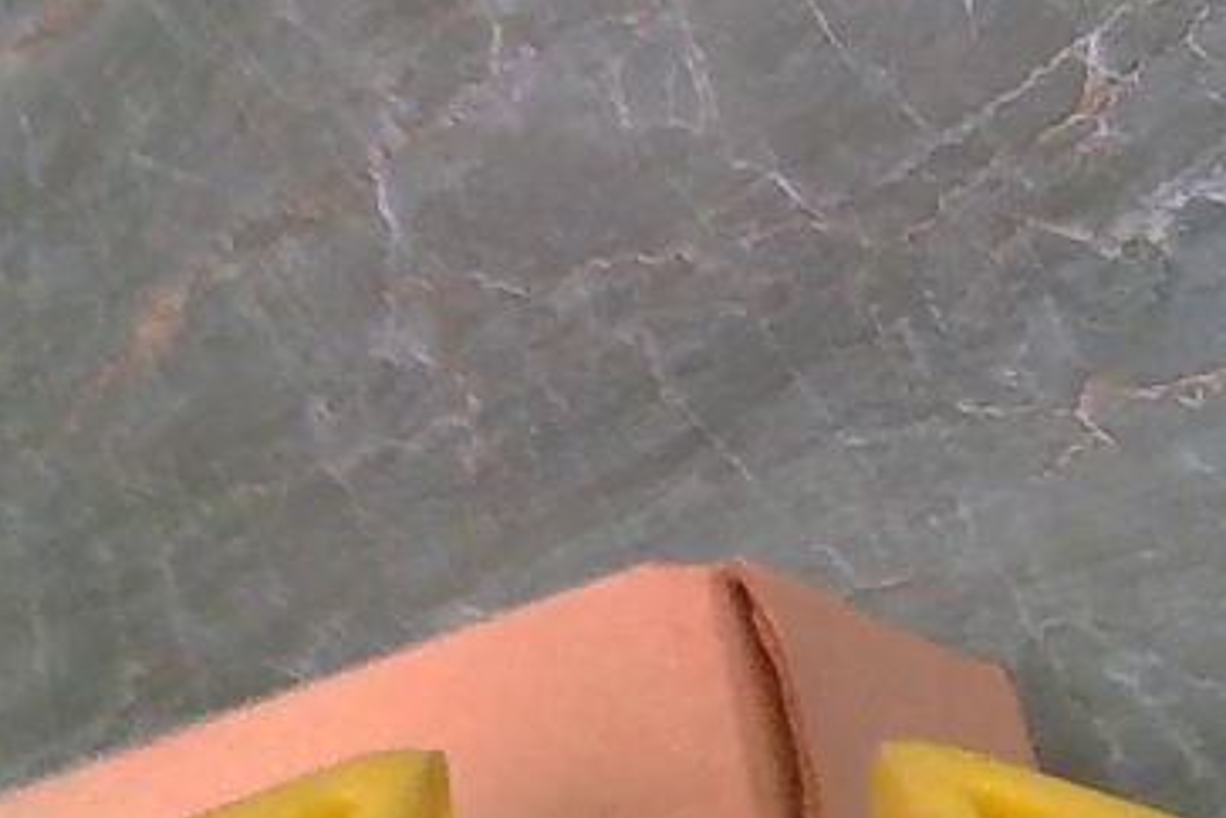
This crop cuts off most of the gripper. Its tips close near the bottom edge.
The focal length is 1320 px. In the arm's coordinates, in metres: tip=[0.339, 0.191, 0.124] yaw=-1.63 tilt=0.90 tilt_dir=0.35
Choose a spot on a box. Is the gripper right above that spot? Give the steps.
Box: at (606, 725)
Going straight down, the gripper lands at: (697, 803)
Gap right in the image ≈ -0.007 m
Gap up in the image ≈ 0.006 m
Image right, in the arm's axes = (cos(yaw), sin(yaw)) = (cos(-1.63), sin(-1.63)) = (-0.059, -0.998)
Image up, in the arm's axes = (-sin(yaw), cos(yaw)) = (0.998, -0.059)
Move = gap right × image right + gap up × image up = -0.007 × (-0.059, -0.998) + 0.006 × (0.998, -0.059) = (0.006, 0.007) m
New position = tip + move = (0.339, 0.191) + (0.006, 0.007) = (0.345, 0.198) m
Distance to move = √(0.006² + 0.007²) = 0.009 m
Lined up (within 0.02 m)? 0.009 < 0.02, so yes
